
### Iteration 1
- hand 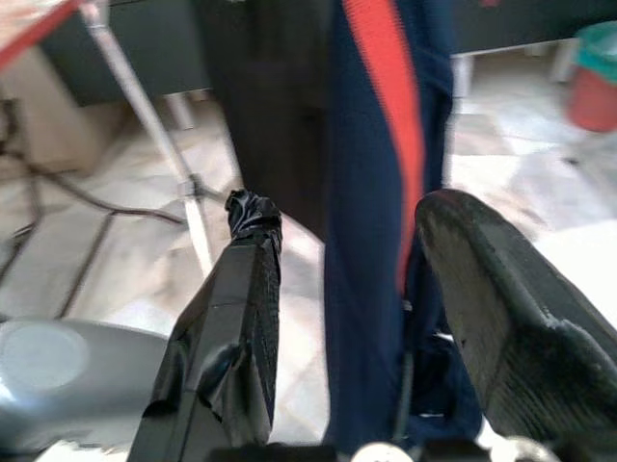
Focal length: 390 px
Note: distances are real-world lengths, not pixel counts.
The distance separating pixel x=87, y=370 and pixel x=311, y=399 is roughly 64.9 centimeters.
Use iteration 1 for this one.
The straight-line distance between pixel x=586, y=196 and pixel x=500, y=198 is 22.3 centimeters.

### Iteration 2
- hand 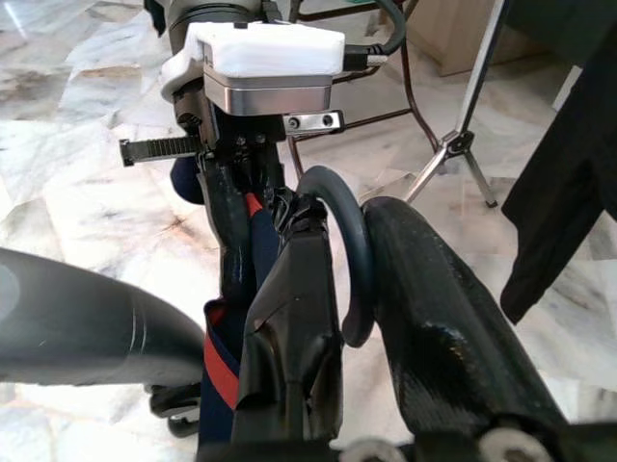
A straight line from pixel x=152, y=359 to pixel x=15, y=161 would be 121.0 centimeters long.
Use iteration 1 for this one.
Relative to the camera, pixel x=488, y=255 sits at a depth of 6.8 centimeters.
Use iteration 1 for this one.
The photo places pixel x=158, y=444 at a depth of 6.4 centimeters.
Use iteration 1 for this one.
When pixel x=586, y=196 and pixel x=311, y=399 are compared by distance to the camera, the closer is pixel x=311, y=399.
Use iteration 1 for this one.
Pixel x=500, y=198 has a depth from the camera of 111.1 centimeters.
